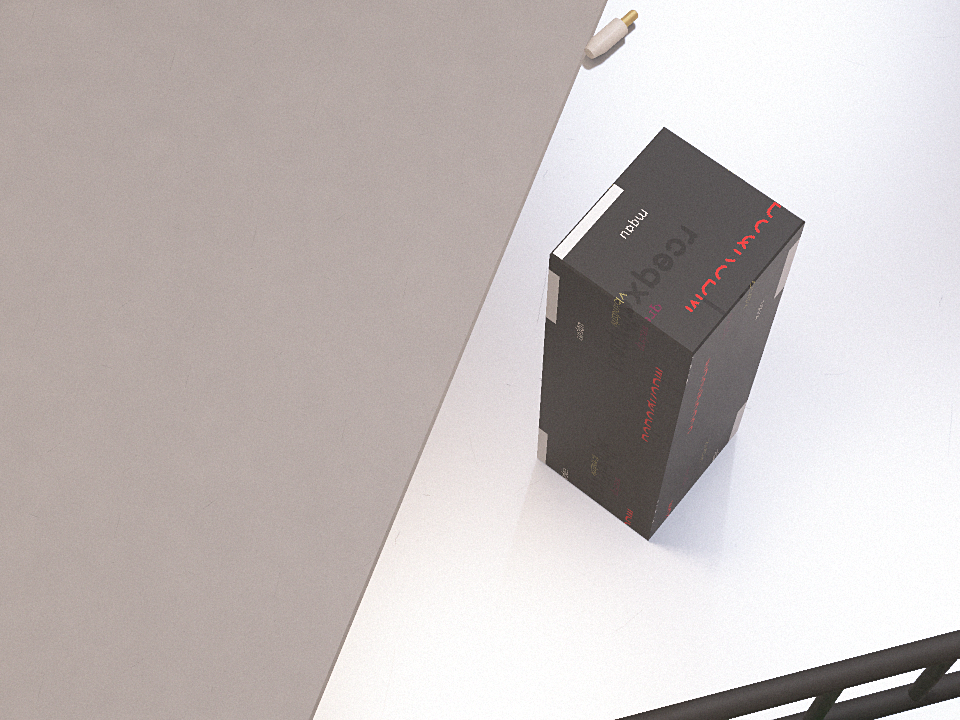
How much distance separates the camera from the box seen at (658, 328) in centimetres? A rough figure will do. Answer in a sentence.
The box seen at (658, 328) sits about 65 cm away.
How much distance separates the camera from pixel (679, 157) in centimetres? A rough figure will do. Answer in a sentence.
Pixel (679, 157) sits about 68 cm away.
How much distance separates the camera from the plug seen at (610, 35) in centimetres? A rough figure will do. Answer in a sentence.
The plug seen at (610, 35) sits about 93 cm away.
